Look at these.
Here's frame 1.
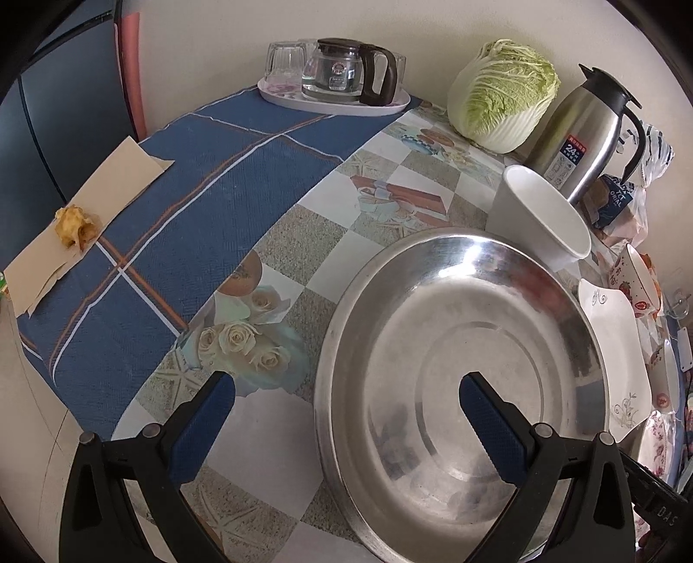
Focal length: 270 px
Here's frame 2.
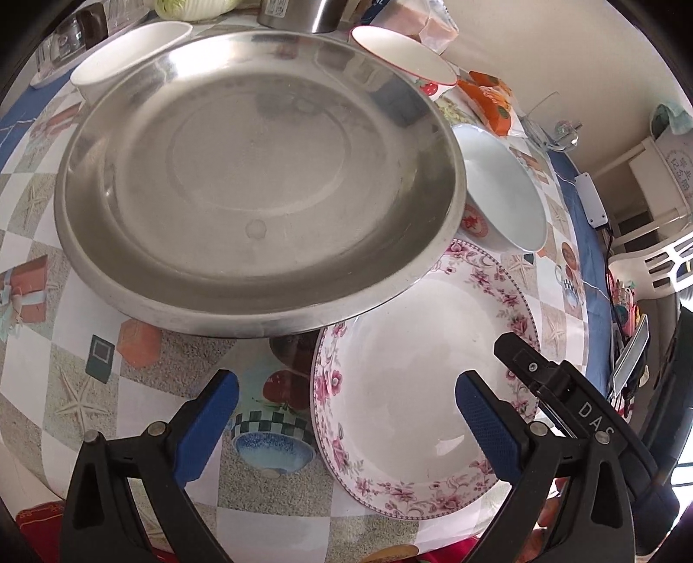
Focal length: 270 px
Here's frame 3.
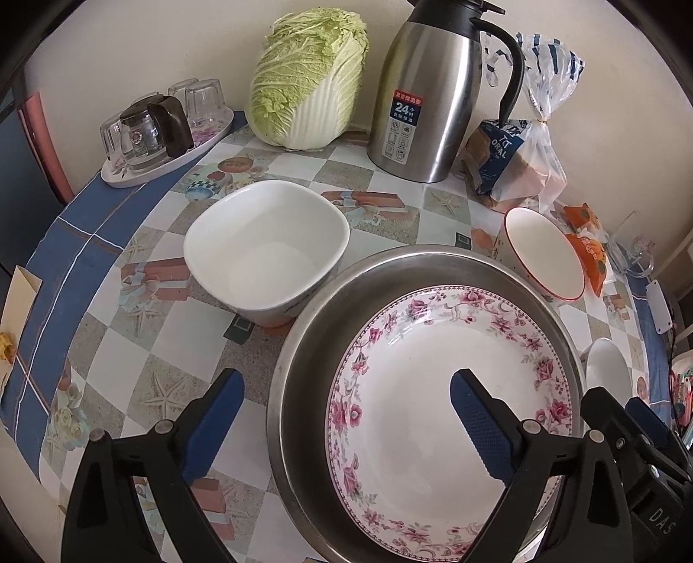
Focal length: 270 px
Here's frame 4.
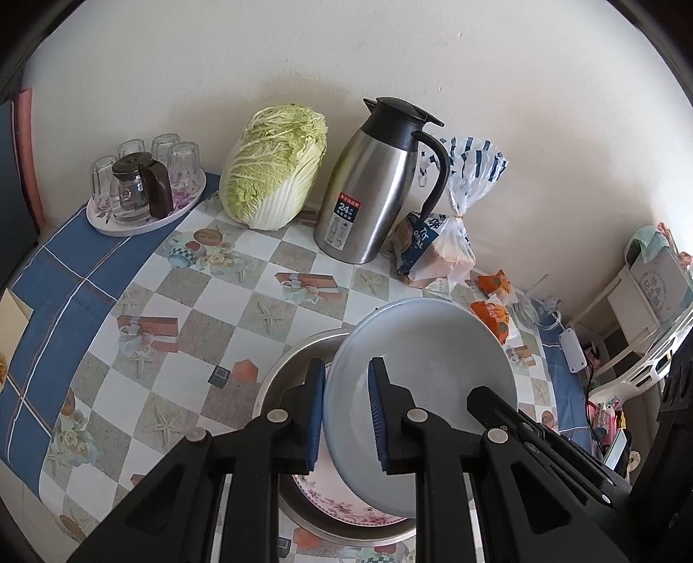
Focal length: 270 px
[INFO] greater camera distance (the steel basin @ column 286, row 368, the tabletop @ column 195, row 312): The tabletop.
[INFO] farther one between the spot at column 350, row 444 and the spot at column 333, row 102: The spot at column 333, row 102.
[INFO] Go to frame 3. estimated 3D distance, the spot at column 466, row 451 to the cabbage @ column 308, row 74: 0.373 metres.
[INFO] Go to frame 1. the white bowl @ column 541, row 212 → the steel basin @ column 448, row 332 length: 0.196 metres.
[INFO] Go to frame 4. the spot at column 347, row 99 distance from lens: 0.374 metres.
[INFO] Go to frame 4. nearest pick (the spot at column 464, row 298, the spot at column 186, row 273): The spot at column 186, row 273.
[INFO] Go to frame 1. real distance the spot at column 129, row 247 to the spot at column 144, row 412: 0.136 metres.
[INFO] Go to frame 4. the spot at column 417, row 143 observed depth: 0.329 metres.
